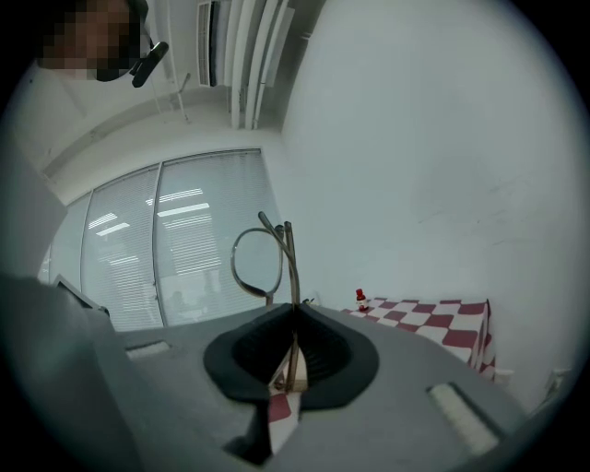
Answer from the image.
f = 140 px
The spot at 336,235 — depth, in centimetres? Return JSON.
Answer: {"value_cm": 88.2}
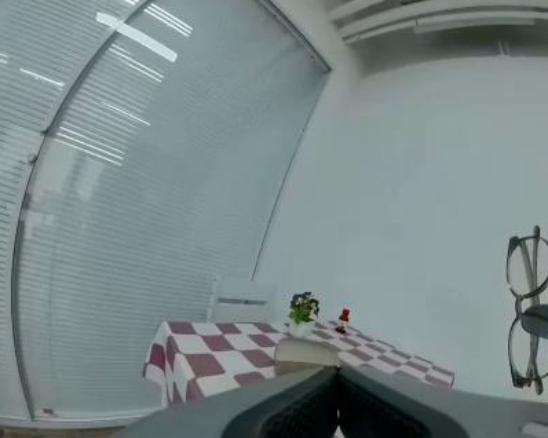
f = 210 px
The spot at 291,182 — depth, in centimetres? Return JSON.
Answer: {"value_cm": 123.6}
